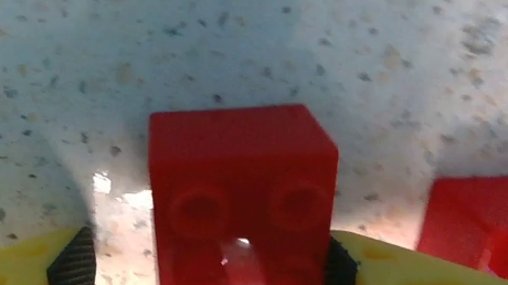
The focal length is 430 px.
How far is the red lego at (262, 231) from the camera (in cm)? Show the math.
Real span ~ 3.1 cm
Edge pixels: (155, 231), (328, 231)
Span in pixels = 328 - 155 = 173 px
Depth = focal length * real span / span in pixels = 430 * 3.1 / 173 = 7.7 cm
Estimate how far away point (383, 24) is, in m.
0.083
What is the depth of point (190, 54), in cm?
8.2
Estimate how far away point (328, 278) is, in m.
0.081
